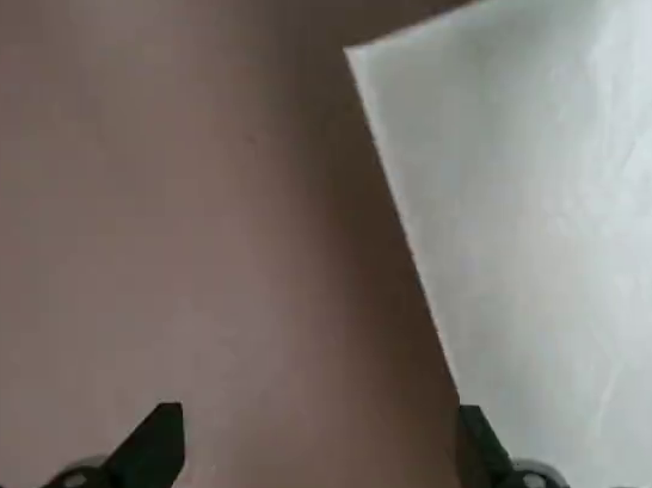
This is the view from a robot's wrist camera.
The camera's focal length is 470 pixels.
<question>Please compute the straight-line distance between point x=321, y=1 and the brown covering @ x=154, y=208. Report lengths in centimeters.</question>
<answer>approx. 22.8 cm</answer>
<question>Please compute the straight-line distance between point x=356, y=236 and point x=416, y=159. Report lengths in centimeters.</question>
<answer>approx. 8.5 cm</answer>
<question>Please compute the straight-line distance between point x=302, y=476 and point x=537, y=251. Report lengths in centimeters.</question>
<answer>approx. 30.1 cm</answer>
<question>Please compute the straight-line distance between point x=542, y=60 and point x=327, y=171. Report lengths in centimeters.</question>
<answer>approx. 20.3 cm</answer>
<question>Give me the range from the camera to the brown covering @ x=154, y=208. Report lengths in centimeters.</question>
<answer>approx. 41.6 cm</answer>
